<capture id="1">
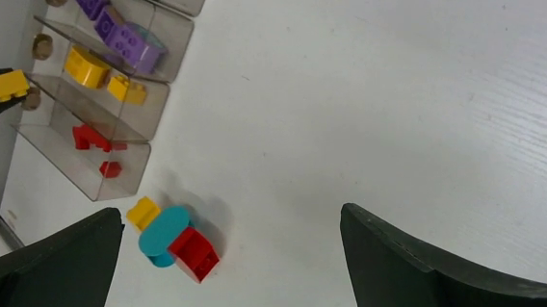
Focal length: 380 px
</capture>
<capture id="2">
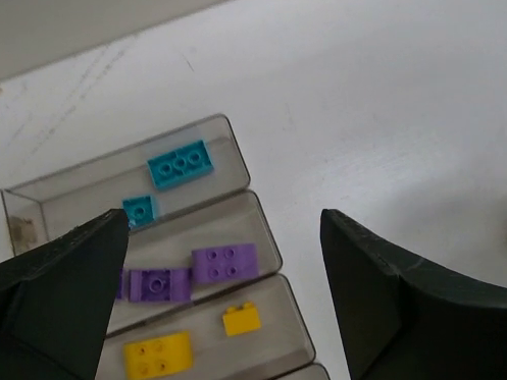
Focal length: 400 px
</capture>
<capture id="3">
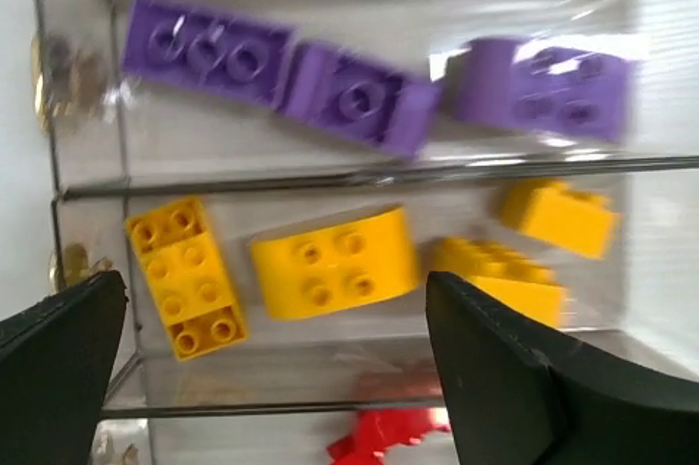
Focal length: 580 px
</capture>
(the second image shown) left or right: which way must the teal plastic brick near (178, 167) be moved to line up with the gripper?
right
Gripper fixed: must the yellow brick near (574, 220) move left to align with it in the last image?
yes
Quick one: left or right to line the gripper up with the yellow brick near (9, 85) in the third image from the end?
left
